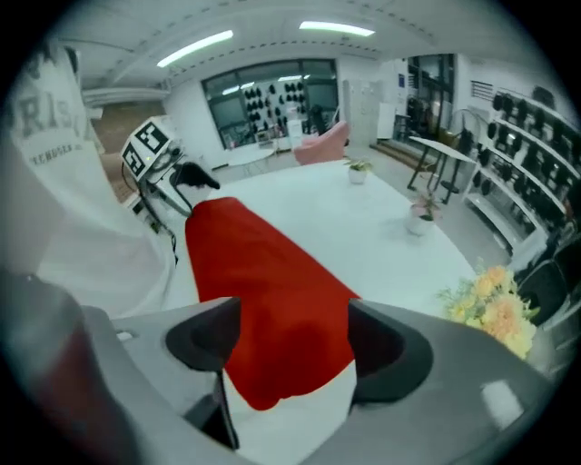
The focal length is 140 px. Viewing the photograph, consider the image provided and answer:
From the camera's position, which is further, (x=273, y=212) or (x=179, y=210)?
(x=273, y=212)

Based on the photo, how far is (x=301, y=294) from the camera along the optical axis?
0.591 feet

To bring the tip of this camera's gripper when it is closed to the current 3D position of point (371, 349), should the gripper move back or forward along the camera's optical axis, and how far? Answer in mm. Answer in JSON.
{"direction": "back", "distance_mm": 64}

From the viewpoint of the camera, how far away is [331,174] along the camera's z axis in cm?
44.8

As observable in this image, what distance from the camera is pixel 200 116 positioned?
8.457ft

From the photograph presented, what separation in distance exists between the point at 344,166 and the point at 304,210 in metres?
0.31

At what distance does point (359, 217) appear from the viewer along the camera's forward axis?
0.29 metres

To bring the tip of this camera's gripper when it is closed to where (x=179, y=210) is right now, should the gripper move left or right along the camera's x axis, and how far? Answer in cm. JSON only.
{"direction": "left", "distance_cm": 19.8}

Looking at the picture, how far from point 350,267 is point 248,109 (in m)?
4.50

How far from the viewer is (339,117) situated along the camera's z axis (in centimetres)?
315.2

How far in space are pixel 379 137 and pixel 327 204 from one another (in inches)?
180.34

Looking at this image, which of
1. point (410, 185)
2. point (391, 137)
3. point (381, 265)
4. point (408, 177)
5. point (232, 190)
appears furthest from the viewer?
point (391, 137)

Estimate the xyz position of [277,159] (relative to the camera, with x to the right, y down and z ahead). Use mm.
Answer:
(-324, -1877, 3253)

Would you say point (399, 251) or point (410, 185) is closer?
point (399, 251)

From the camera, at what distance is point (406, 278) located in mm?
177

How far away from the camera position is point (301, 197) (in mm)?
375

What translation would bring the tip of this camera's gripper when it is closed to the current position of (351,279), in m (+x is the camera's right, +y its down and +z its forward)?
(0.104, 0.020, 0.092)

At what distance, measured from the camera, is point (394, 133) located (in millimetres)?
3131

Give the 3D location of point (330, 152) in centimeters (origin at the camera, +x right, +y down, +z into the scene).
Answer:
(51.4, -101.3, 154.0)

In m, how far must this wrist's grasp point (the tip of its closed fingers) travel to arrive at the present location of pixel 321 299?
0.09

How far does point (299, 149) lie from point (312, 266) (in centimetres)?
176.7

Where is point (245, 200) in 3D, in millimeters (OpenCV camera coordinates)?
(-141, -103, 416)

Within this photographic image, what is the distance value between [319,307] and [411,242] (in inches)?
8.74

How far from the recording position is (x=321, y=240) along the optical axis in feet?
0.86

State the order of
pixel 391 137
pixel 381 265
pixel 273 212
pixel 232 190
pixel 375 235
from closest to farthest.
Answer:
pixel 381 265 → pixel 375 235 → pixel 273 212 → pixel 232 190 → pixel 391 137

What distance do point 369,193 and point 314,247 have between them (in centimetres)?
23.9

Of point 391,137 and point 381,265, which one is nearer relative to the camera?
point 381,265
